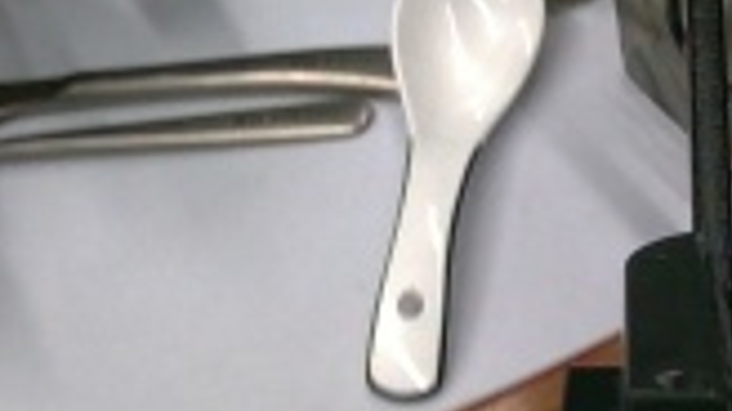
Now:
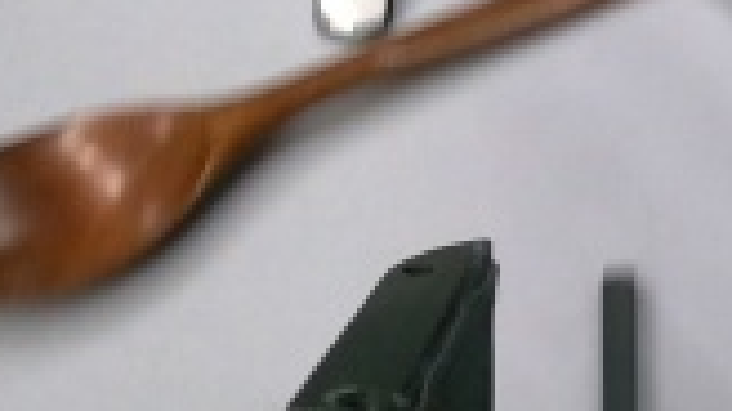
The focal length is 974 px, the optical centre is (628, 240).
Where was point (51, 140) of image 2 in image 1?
out of view
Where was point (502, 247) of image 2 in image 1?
out of view
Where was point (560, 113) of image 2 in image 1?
out of view
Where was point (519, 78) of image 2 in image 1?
out of view
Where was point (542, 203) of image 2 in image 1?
out of view
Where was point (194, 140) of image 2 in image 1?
out of view
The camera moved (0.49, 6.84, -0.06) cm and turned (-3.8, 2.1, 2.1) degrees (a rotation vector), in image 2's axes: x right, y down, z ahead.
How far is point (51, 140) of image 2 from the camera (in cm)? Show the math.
Match in image 1: out of view, so can't triangulate
Depth: about 19.4 cm
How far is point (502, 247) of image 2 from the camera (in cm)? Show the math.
Match in image 1: out of view, so can't triangulate
Depth: about 18.6 cm
